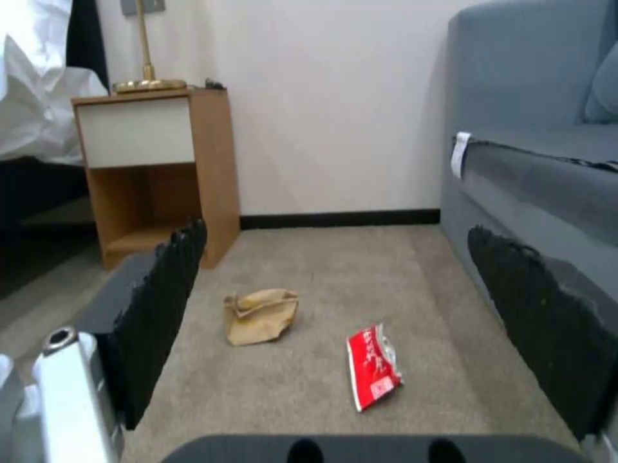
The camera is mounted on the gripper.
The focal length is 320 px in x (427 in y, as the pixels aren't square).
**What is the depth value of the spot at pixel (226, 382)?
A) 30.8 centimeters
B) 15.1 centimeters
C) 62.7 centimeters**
C

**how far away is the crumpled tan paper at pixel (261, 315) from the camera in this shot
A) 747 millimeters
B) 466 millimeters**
A

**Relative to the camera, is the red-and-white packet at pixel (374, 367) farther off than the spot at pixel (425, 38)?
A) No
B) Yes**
A

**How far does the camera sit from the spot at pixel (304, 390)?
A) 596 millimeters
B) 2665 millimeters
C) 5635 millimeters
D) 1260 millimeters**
A

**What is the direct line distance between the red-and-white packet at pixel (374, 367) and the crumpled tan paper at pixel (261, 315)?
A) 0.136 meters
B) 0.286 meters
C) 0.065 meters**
B

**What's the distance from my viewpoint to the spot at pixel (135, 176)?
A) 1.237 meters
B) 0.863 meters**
A

